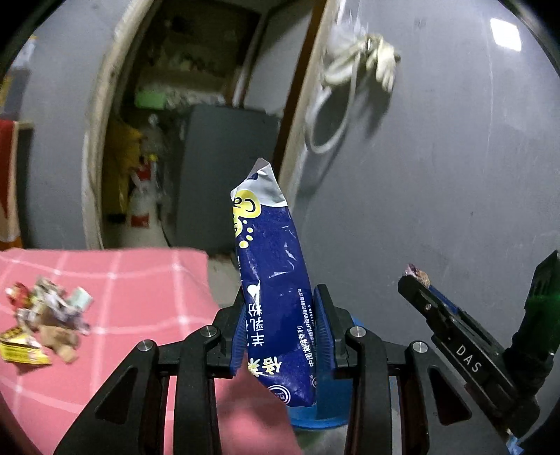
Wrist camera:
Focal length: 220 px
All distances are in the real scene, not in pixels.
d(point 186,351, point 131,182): 158 centimetres
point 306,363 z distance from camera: 8 centimetres
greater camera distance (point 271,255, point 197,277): point 197,277
